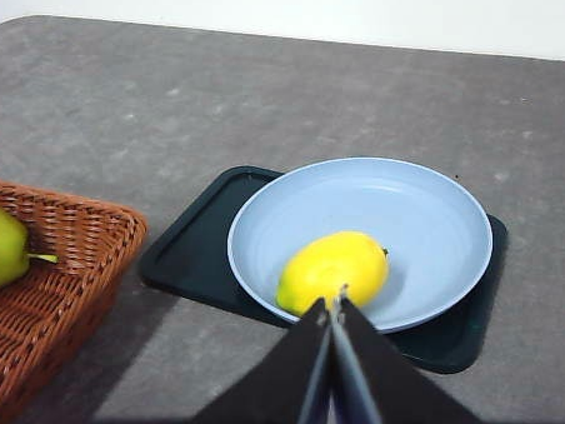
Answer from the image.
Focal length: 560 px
Could you work out the distance between the spot at <209, 119> and the spot at <448, 405>?
(A) 196.7cm (B) 60.1cm (C) 108.7cm (D) 355.9cm
Answer: B
Could you work out the distance between the lemon at pixel <331, 270> and the plate at pixel <424, 219>?
(A) 12.9cm (B) 26.0cm (C) 3.2cm (D) 6.4cm
Answer: A
Could you work out the distance between the spot at <335, 397> and the spot at <206, 219>?
(A) 39.6cm (B) 9.5cm (C) 19.4cm
Answer: A
Could you work out the distance between the spot at <363, 262> and the spot at <3, 126>?
(A) 24.7cm (B) 51.3cm
Answer: B
Estimate the distance between the camera and the lemon at pixel <331, 270>.
(A) 36.4cm (B) 22.0cm
Answer: A
How far is the plate at pixel <424, 219> from where the picture was taken?
(A) 84.5cm (B) 45.5cm
Answer: B
